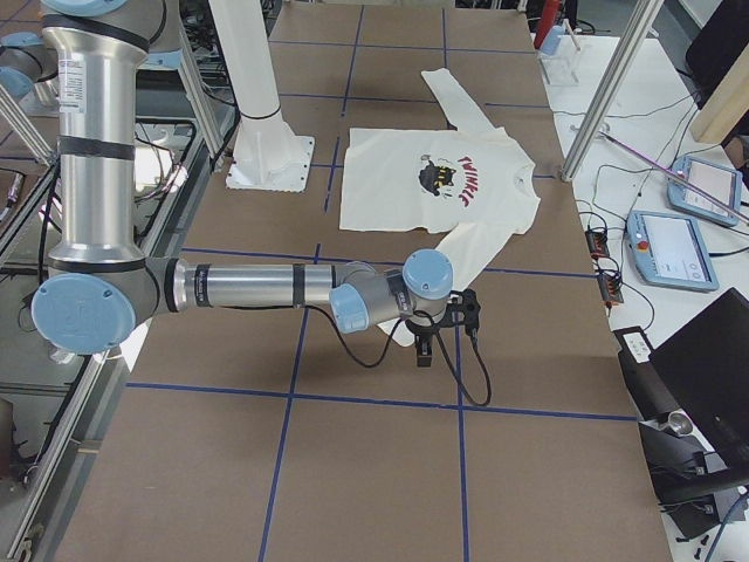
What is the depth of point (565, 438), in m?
0.965
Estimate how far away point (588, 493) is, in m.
0.903
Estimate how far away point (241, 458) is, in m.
0.939
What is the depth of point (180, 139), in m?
2.668
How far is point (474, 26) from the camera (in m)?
2.059
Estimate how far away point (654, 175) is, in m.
1.599
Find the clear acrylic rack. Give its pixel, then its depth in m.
(558, 56), 1.958 m
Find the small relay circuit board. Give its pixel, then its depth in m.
(597, 241), 1.373 m
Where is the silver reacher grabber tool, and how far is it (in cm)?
(671, 173), 157.8 cm
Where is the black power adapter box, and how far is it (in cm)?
(648, 385), 107.6 cm
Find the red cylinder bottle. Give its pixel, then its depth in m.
(547, 19), 2.005 m
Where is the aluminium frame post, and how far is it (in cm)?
(644, 19), 101.1 cm
